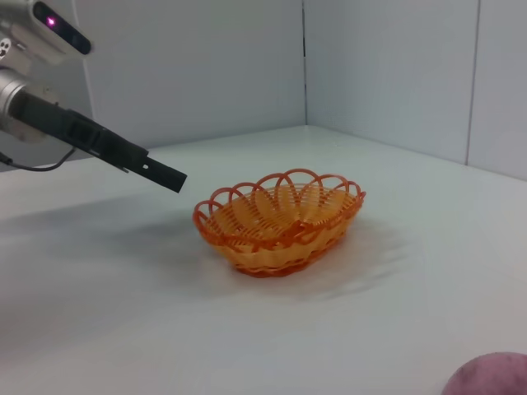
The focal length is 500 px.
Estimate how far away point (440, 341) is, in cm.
31.3
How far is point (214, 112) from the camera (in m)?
0.93
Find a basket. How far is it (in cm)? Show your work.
Position in the image: (272, 230)
Endpoints: (211, 244), (363, 201)
Apparent size = √((363 - 211)² + (244 - 201)²) = 158 px
Actual size ≈ 14.0 cm
Depth = focal length × actual size / apparent size = 500 × 14.0 / 158 = 44.3 cm
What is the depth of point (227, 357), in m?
0.31
